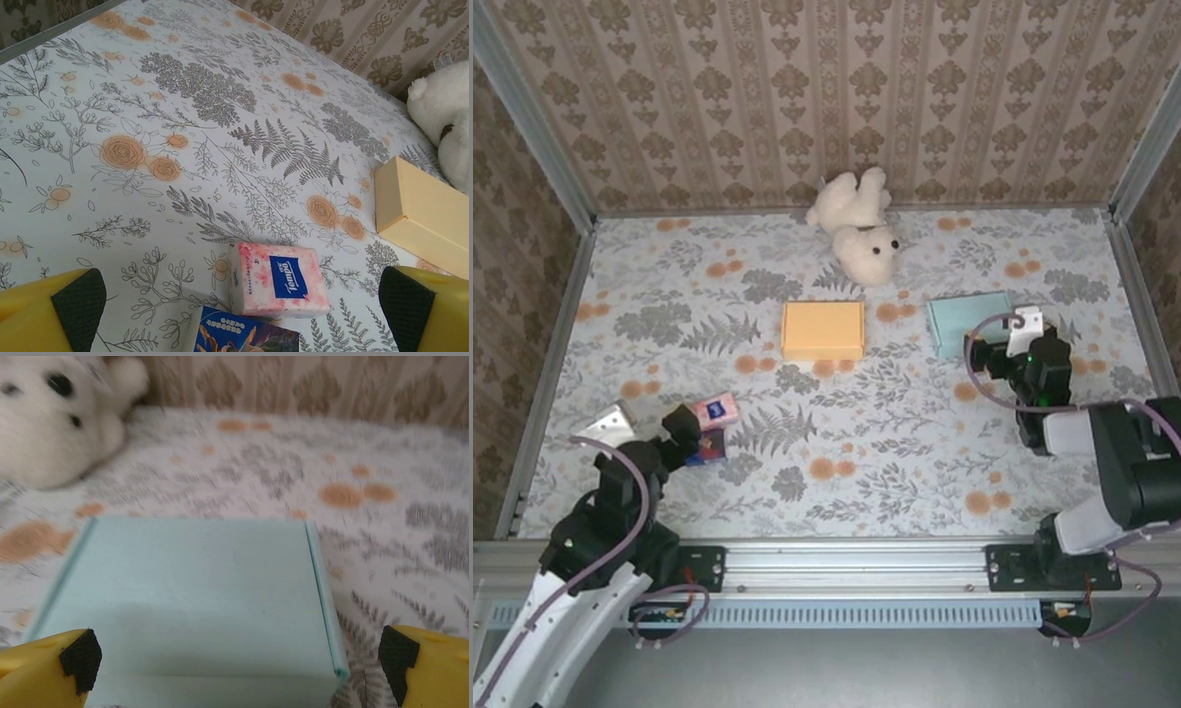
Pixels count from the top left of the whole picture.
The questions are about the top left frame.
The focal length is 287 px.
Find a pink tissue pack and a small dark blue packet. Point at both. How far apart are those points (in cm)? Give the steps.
Pink tissue pack: at (277, 278), depth ~ 21.7 cm
Small dark blue packet: at (245, 334), depth ~ 18.6 cm
Difference across the image ~ 3.5 cm
Depth difference = 21.7 - 18.6 = 3.1 cm
Total distance = sqrt(difference across the image**2 + depth difference**2) = sqrt(3.5**2 + 3.1**2) = 4.7 cm
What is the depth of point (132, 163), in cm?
26.2
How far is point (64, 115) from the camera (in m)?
0.263
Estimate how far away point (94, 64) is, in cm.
31.6
